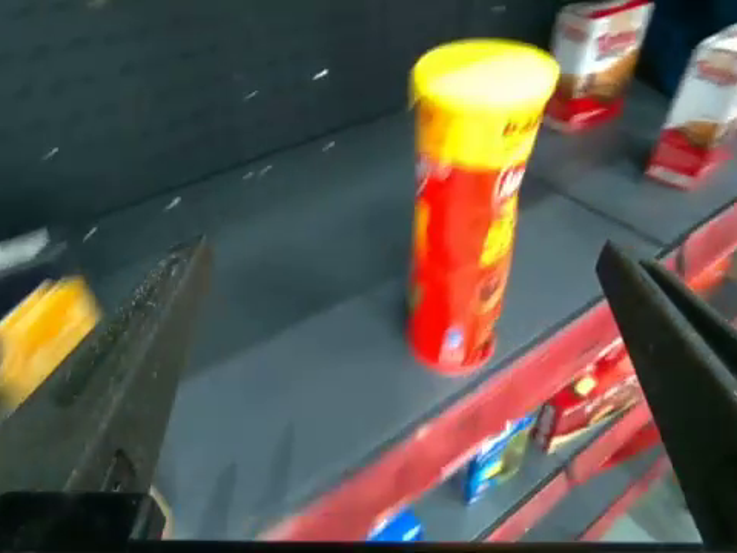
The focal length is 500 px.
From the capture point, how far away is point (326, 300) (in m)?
0.414

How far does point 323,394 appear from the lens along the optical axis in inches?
13.47

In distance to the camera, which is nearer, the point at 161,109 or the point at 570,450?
the point at 161,109

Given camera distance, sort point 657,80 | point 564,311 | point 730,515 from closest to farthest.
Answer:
1. point 730,515
2. point 564,311
3. point 657,80

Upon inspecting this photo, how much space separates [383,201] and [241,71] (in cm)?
18.2

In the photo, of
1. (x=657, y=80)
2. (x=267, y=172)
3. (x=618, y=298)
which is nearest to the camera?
(x=618, y=298)

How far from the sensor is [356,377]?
0.353 meters

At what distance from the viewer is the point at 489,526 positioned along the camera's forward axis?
66.0cm

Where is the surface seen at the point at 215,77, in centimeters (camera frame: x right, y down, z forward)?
(-12.8, -16.8, 42.3)

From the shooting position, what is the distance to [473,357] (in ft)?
1.135

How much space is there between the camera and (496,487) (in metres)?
0.696

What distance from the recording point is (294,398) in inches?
13.37

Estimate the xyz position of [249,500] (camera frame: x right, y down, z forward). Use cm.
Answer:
(-6.8, 12.9, 28.7)

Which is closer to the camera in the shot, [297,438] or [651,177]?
[297,438]

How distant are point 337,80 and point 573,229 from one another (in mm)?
270

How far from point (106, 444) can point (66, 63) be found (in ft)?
1.245

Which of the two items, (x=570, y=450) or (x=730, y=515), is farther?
(x=570, y=450)

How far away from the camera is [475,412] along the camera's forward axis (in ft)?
1.122

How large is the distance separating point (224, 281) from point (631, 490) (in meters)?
1.067

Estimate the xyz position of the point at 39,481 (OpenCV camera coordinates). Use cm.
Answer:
(-4.3, 2.7, 6.5)

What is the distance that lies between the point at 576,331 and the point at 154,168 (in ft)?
1.231

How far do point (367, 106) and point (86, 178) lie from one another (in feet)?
0.918

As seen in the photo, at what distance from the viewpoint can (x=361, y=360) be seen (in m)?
0.364
